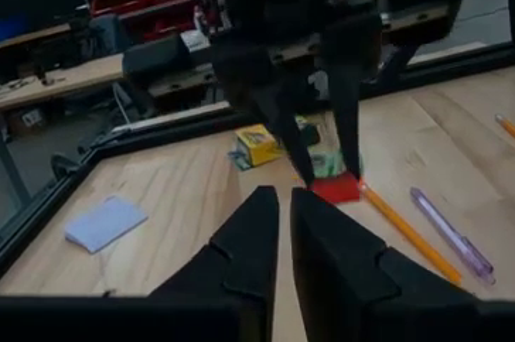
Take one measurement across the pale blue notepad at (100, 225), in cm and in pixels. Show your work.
True size ≈ 8.5 cm
Edge pixels: (74, 242), (132, 205)
Size in pixels = √((132 − 74)² + (242 − 205)²) = 69 px
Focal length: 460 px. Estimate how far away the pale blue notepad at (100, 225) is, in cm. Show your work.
Depth = focal length × true size ÷ size in pixels = 460 × 8.5 ÷ 69 = 56.7 cm
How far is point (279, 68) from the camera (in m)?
0.248
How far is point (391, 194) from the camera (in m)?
0.463
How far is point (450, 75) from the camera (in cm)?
72.6
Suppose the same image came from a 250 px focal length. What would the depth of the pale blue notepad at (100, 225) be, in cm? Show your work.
Depth = focal length × true size ÷ size in pixels = 250 × 8.5 ÷ 69 = 30.8 cm
